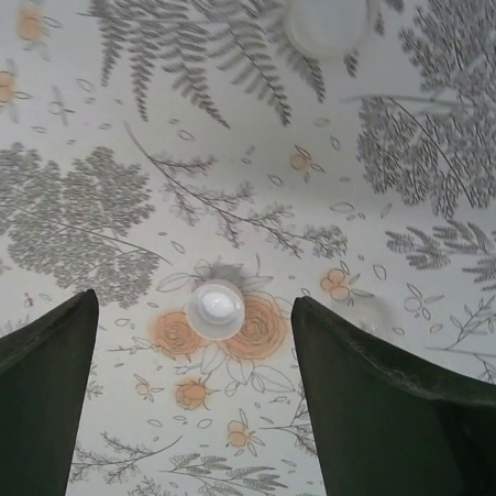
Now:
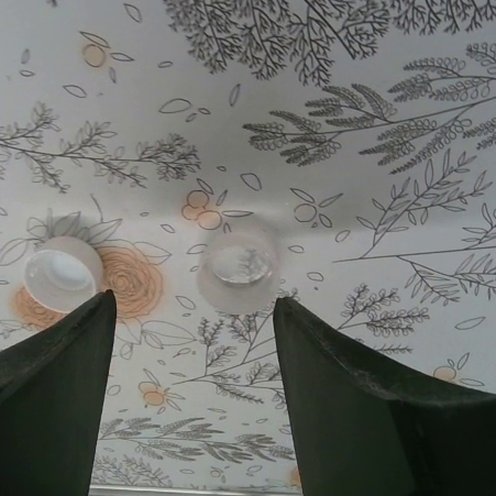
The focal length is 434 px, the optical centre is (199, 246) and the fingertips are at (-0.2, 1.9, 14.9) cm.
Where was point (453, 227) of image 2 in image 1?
out of view
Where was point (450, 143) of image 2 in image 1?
out of view
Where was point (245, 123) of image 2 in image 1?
[387, 230]
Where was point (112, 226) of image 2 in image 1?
[263, 280]
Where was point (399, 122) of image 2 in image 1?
[494, 255]
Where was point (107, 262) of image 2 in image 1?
[247, 308]
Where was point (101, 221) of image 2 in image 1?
[256, 275]
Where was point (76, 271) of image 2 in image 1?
[223, 309]
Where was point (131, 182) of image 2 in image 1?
[291, 251]
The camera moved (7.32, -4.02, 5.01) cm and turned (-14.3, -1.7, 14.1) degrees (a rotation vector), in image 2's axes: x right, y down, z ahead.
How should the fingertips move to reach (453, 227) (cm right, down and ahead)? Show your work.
Match in image 1: out of view, so can't triangulate
Estimated depth ≈ 16.1 cm
Right of the camera = (x − centre x) × depth / focal length = (453 − 199) × 16.1 / 434 = 9.4 cm
Down from the camera = (y − centre y) × depth / focal length = (227 − 246) × 16.1 / 434 = -0.7 cm
From the fingertips = (right, down, depth) − fingertips = (9.4, -0.7, 16.1) − (-0.2, 1.9, 14.9) = (9.6, -2.6, 1.2) cm
If I closed now, would that point be between the fingertips? no
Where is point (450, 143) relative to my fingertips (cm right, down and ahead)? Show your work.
Match in image 1: out of view, so can't triangulate
Estimated depth ≈ 14.7 cm
Right of the camera = (x − centre x) × depth / focal length = (450 − 199) × 14.7 / 434 = 8.5 cm
Down from the camera = (y − centre y) × depth / focal length = (143 − 246) × 14.7 / 434 = -3.5 cm
From the fingertips = (right, down, depth) − fingertips = (8.5, -3.5, 14.7) − (-0.2, 1.9, 14.9) = (8.7, -5.4, -0.2) cm
If I closed now, would that point be between the fingertips? no
